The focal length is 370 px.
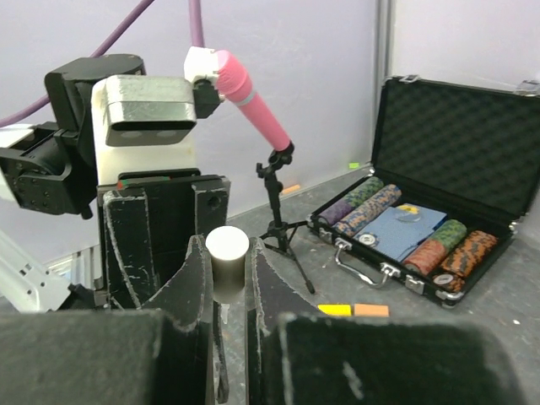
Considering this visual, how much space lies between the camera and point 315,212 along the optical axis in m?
0.744

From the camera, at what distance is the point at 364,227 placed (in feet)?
2.317

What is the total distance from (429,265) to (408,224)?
0.375 feet

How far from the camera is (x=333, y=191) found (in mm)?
862

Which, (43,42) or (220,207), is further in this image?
(43,42)

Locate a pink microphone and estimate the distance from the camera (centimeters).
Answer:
(251, 97), 48.9 centimeters

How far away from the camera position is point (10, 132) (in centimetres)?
30.9

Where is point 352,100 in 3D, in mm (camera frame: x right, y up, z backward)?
(197, 247, -907)

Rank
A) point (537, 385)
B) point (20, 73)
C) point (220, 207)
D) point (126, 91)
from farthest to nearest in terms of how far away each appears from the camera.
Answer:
1. point (20, 73)
2. point (537, 385)
3. point (220, 207)
4. point (126, 91)

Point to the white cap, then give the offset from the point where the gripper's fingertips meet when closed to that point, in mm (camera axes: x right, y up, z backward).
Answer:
(227, 251), offset (1, 1, 26)

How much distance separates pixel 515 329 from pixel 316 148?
0.554m

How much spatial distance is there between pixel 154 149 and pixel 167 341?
0.607ft

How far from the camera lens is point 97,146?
19.1 centimetres

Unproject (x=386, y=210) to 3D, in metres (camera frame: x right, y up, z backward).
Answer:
(0.227, -0.016, -0.738)

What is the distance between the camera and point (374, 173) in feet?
2.695

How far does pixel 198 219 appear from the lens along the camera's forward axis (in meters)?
0.207

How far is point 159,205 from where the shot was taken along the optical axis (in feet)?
0.677

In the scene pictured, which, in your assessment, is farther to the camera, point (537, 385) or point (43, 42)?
point (43, 42)

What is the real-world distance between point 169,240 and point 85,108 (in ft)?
0.350
